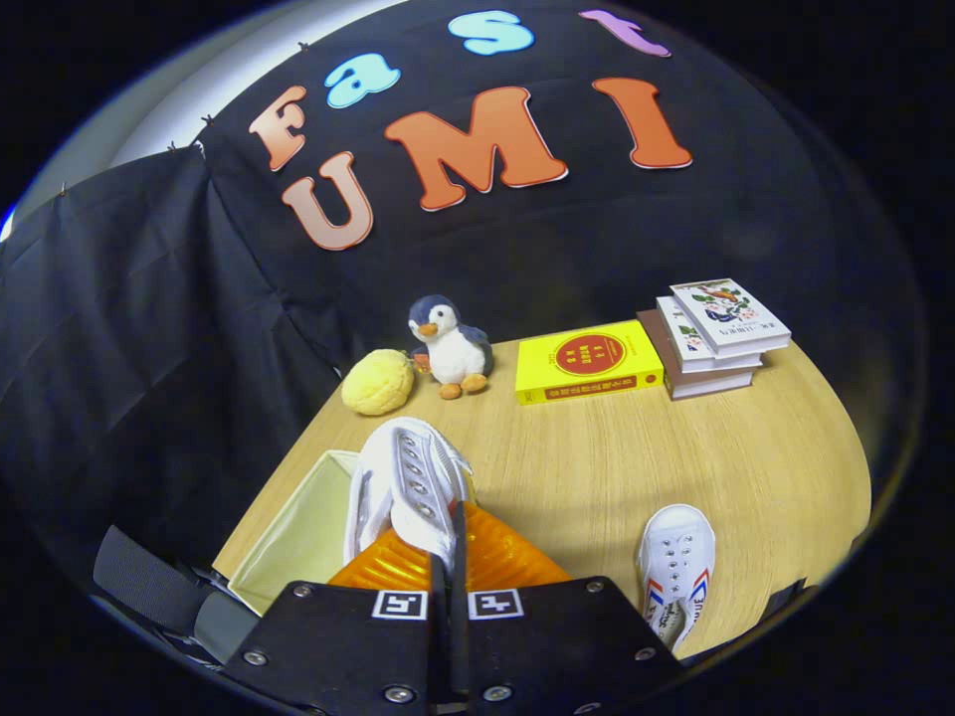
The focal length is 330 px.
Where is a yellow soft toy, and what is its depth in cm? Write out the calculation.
Position in the image: (381, 376)
Opposite edges: (342, 382), (413, 382)
Size in pixels = 413 − 342 = 71 px
Real size ≈ 15.1 cm
Depth = focal length × real size / size in pixels = 330 × 15.1 / 71 = 70.2 cm
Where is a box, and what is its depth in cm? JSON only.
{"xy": [598, 359], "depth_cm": 54.4}
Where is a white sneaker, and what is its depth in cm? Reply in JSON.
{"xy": [677, 543], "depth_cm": 22.0}
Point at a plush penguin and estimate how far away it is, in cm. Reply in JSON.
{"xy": [457, 344], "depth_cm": 63.3}
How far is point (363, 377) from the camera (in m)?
0.660
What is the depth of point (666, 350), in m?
0.487
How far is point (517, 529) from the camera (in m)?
0.360
